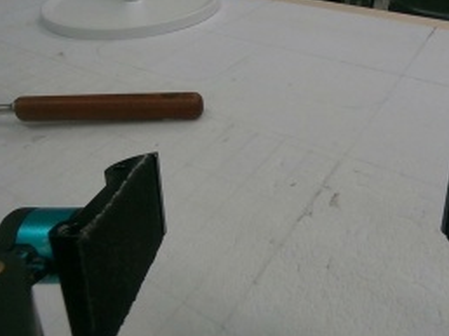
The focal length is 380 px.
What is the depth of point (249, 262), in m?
0.17
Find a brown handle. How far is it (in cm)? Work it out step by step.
Location: (122, 107)
Opposite edges: (14, 108), (202, 105)
Apparent size = √((202 - 14)² + (108 - 105)²) = 188 px
Actual size ≈ 12.3 cm
Distance from the camera = focal length · actual size / apparent size = 380 · 12.3 / 188 = 24.9 cm
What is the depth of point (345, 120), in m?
0.26
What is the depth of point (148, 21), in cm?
39.6
